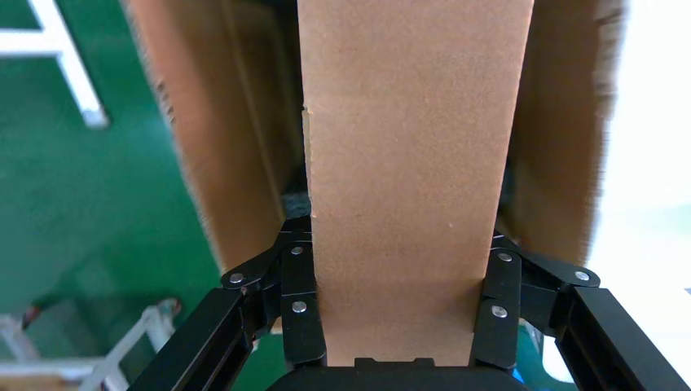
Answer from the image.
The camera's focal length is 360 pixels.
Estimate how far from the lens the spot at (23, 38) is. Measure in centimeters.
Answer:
88.4cm
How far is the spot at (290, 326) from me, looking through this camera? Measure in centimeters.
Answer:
9.2cm
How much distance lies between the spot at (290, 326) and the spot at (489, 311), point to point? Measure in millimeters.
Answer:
53mm
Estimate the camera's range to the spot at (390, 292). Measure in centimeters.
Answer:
11.4cm
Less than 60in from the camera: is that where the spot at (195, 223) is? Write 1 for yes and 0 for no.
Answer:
1
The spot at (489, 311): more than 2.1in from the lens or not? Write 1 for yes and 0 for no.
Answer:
1
